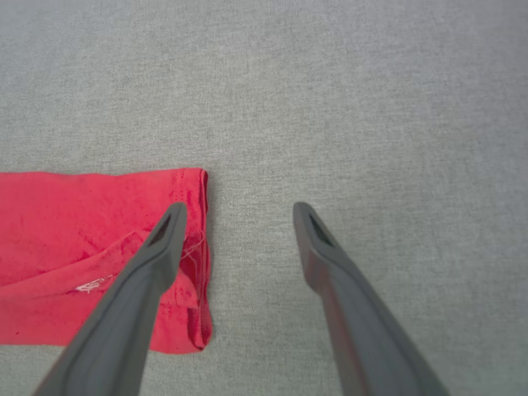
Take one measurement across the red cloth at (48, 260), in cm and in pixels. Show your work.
True size ≈ 12.5 cm
Edges: (48, 173), (48, 344)
Size in pixels = 344 - 173 = 171 px
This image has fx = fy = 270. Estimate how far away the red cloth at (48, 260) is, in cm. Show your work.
Depth = focal length · true size / size in pixels = 270 · 12.5 / 171 = 19.7 cm
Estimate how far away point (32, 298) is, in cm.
17.6
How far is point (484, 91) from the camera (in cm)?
17.3
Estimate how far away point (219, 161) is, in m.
0.190
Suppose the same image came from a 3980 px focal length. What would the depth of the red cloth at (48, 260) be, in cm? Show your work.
Depth = focal length · true size / size in pixels = 3980 · 12.5 / 171 = 290.9 cm
